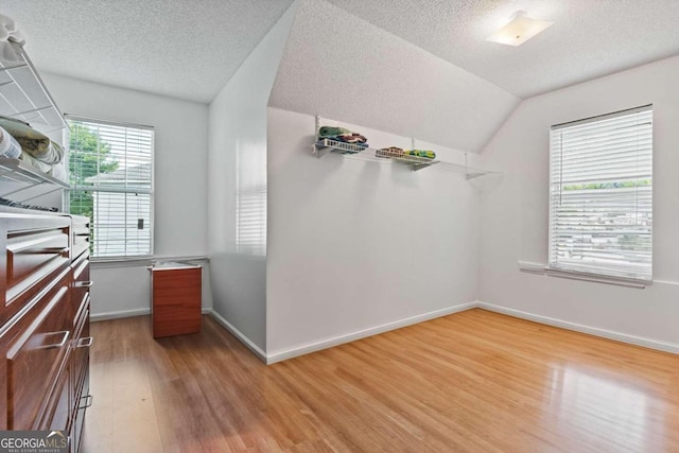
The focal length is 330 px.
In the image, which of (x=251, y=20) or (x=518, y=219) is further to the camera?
(x=518, y=219)

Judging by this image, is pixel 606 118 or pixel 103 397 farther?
pixel 606 118

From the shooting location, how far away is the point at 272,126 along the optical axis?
2.68 meters

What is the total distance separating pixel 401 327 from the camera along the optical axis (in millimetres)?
3506

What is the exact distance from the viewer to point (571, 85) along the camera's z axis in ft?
11.5

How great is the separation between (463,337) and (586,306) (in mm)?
1399

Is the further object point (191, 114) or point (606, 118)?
point (191, 114)

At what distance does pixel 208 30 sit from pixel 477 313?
13.5 ft

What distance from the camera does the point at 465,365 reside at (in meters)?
2.59

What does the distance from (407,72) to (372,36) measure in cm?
56

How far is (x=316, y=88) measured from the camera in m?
2.70

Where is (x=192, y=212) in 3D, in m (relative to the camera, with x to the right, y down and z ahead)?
(-1.88, -0.18, 4.17)

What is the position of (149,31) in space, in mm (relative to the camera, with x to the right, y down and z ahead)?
(-1516, -1554, 2588)

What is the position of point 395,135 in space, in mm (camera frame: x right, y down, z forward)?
(602, -985, 3512)

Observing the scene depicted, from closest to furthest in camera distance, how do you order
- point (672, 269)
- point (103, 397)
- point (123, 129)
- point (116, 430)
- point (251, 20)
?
point (116, 430) < point (103, 397) < point (251, 20) < point (672, 269) < point (123, 129)

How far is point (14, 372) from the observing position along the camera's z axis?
604mm

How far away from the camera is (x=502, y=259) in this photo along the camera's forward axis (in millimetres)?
4125

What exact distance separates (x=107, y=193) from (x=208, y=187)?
3.54ft

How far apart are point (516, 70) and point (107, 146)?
4.44 meters

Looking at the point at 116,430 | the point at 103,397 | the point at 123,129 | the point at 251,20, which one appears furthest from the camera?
the point at 123,129

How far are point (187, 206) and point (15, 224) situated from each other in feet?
12.1

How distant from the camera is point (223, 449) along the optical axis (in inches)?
63.8

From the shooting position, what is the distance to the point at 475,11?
2281 mm
